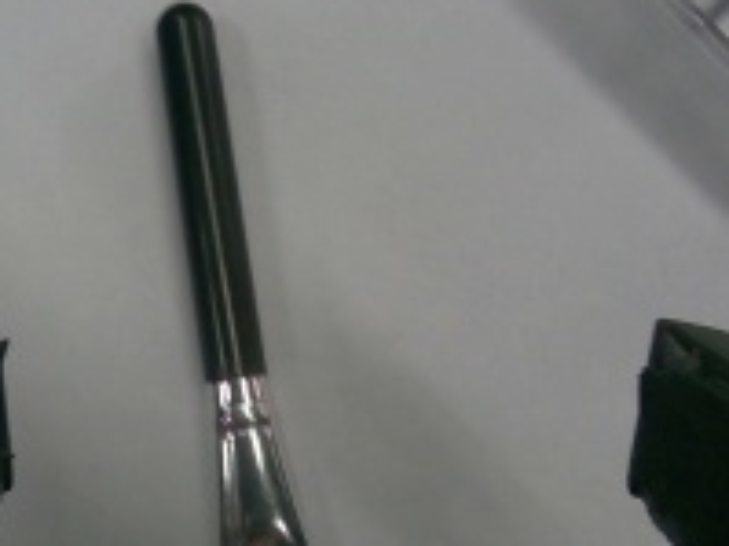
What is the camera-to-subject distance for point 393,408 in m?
0.154

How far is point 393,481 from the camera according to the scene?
0.497ft

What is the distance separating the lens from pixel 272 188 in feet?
0.522

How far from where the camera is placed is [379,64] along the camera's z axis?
0.545 feet

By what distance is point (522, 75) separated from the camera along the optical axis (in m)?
0.169

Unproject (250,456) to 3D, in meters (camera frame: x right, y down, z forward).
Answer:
(-0.022, 0.035, 0.148)

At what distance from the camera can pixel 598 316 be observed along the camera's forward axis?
162 millimetres

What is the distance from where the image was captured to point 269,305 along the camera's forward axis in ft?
0.508

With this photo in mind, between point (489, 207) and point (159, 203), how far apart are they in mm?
65

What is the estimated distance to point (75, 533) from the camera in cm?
14.3

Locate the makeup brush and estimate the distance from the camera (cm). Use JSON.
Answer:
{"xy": [236, 382], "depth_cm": 14.9}

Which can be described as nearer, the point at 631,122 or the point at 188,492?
the point at 188,492

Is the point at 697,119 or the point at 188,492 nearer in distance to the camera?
the point at 188,492

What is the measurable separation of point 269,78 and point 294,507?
0.280 ft

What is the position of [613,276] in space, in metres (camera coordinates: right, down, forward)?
(0.047, 0.001, 0.164)

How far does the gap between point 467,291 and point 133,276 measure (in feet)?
0.214

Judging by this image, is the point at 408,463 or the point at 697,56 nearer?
the point at 408,463

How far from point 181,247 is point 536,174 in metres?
0.072
